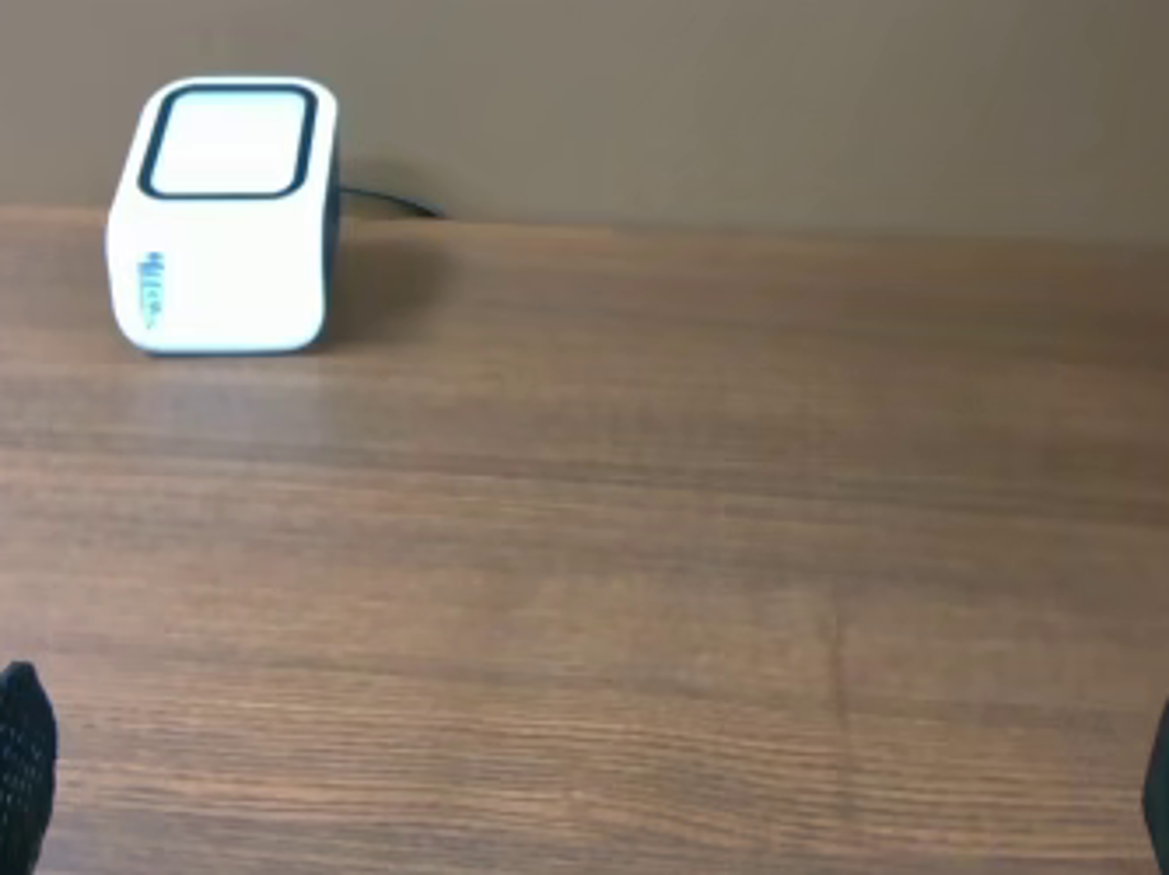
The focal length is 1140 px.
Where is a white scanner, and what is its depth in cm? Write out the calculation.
Pixel: (229, 197)
Endpoints: (110, 215), (337, 215)
Span in pixels = 337 − 110 = 227 px
True span ≈ 9.4 cm
Depth = focal length × true span / span in pixels = 1140 × 9.4 / 227 = 47.2 cm
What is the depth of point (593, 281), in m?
0.568
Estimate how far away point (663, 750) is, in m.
0.312
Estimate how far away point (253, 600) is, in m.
0.360
